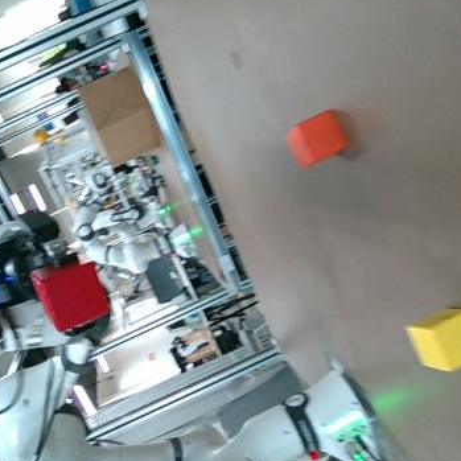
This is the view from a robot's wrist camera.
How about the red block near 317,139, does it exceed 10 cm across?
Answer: no
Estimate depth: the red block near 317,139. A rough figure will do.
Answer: 62 cm
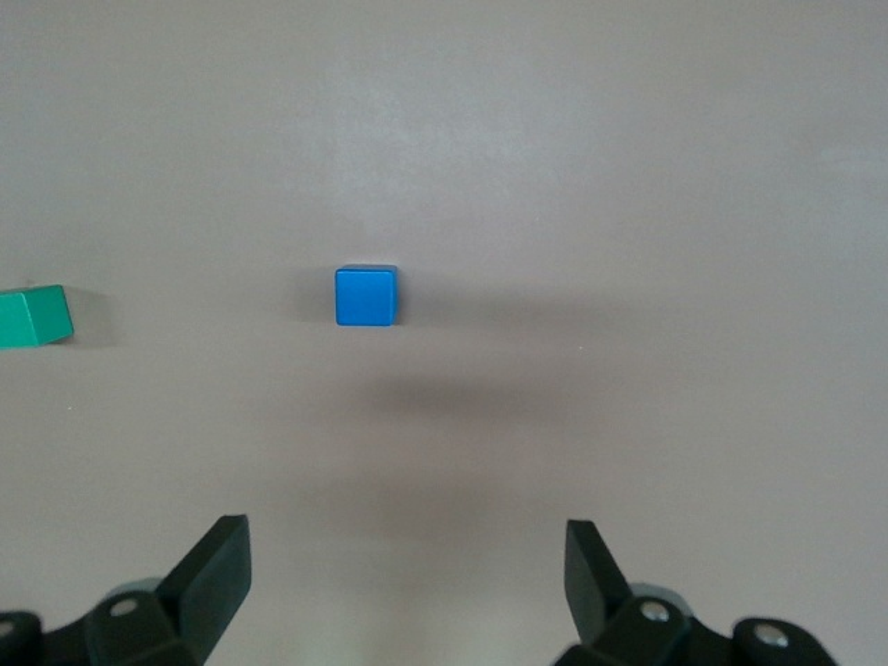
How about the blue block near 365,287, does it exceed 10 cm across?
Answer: no
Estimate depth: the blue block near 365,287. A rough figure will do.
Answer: 47 cm
